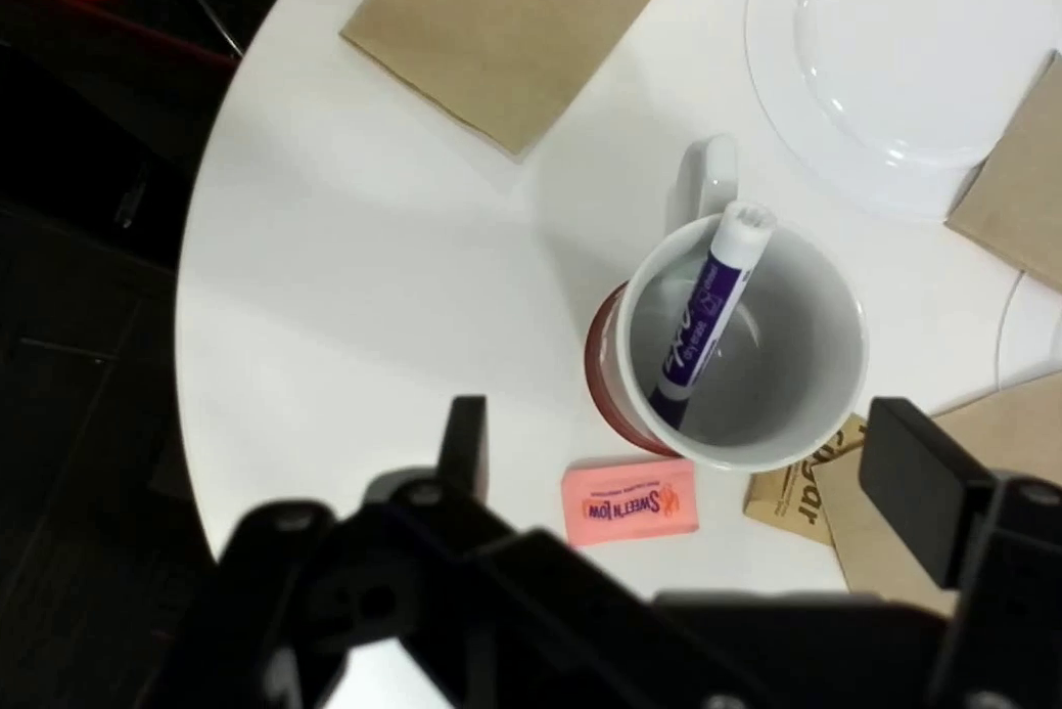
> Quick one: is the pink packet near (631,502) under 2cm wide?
Nope.
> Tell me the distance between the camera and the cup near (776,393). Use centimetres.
32.3cm.
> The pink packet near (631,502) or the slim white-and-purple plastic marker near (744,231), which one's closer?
The slim white-and-purple plastic marker.
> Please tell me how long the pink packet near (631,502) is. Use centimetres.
6.2cm.
